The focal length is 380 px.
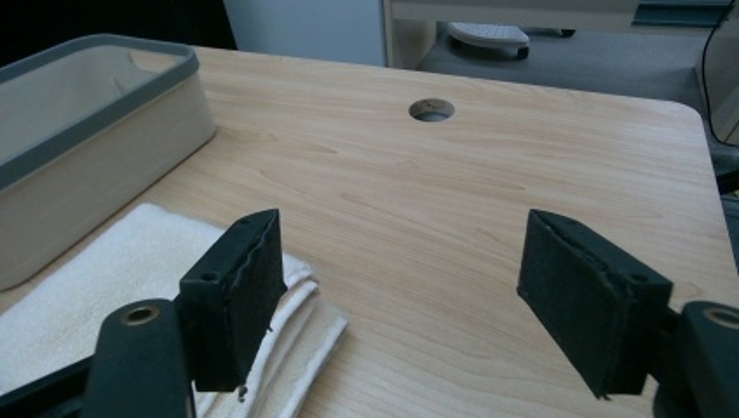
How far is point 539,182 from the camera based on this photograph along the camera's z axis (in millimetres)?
316

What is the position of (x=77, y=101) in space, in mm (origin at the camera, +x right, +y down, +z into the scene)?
(-343, -126, 442)

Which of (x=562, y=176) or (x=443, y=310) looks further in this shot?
(x=562, y=176)

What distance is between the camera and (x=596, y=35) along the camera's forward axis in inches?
73.16

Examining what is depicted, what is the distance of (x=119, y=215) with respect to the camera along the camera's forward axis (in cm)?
33.5

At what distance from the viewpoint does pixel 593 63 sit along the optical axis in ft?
5.449

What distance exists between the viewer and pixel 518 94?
420 millimetres

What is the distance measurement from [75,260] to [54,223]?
0.098m

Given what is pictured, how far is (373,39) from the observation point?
4.854 ft

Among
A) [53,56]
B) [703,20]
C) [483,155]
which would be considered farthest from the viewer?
[703,20]

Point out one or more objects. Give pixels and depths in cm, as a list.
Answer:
- towel [107, 281]: 21.0 cm

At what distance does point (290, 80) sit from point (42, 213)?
311mm

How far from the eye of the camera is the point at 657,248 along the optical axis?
0.844ft

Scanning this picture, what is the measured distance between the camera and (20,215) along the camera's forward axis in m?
0.268

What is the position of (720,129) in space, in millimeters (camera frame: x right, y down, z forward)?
(1176, -264, 1259)

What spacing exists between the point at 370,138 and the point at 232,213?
0.499 ft

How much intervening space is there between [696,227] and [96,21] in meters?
1.496

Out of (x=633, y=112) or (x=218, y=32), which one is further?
(x=218, y=32)
